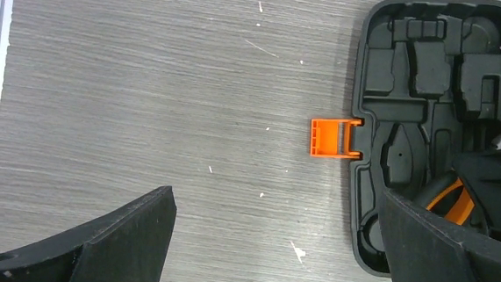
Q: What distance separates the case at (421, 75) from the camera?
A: It's about 12.2 in away.
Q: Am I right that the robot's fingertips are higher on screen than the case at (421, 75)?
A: No.
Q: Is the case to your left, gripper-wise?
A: no
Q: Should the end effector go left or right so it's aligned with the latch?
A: The answer is right.
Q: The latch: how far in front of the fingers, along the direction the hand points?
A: 5.5 in.
